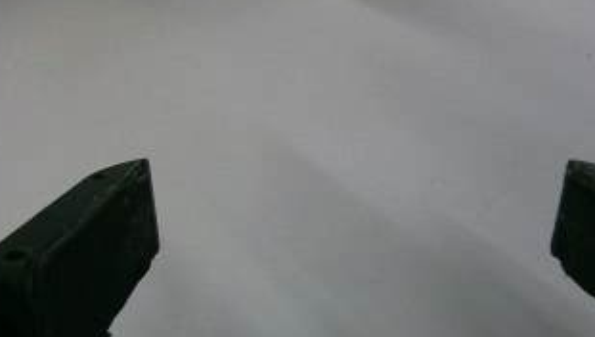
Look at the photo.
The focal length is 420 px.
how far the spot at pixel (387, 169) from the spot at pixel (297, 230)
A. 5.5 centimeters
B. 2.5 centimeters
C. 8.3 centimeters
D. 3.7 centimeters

D

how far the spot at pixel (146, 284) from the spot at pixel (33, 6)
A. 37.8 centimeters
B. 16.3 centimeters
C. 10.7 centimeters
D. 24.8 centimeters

B

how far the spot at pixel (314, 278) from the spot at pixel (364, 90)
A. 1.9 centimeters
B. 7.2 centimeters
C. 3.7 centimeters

B

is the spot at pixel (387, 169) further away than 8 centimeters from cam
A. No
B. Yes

B

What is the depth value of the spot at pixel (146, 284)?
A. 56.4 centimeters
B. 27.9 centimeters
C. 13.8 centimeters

C

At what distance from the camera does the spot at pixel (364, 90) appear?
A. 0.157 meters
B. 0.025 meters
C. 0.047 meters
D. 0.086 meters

A

